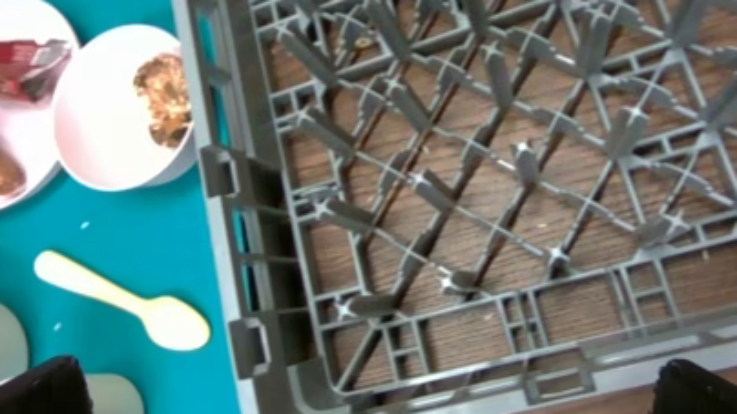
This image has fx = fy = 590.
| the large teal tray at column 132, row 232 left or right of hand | left |
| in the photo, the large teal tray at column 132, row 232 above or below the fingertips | above |
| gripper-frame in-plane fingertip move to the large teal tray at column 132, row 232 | 181 mm to the left, then 155 mm down |
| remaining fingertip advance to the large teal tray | 314 mm |
